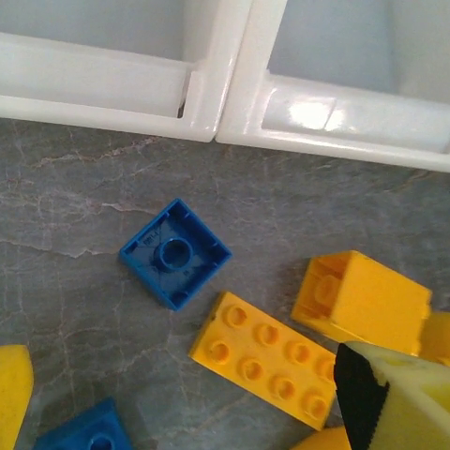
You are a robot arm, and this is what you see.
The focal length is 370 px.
> Seen in the photo, is the bin located at (139,66) positioned left or right of the yellow brick located at (241,344)?
left
> On screen, must the yellow brick located at (241,344) move down or up to reach the bin located at (139,66)?
up
> Does the blue brick located at (174,253) lie more than 100 millimeters away from the gripper's fingertips in a direct line?
no
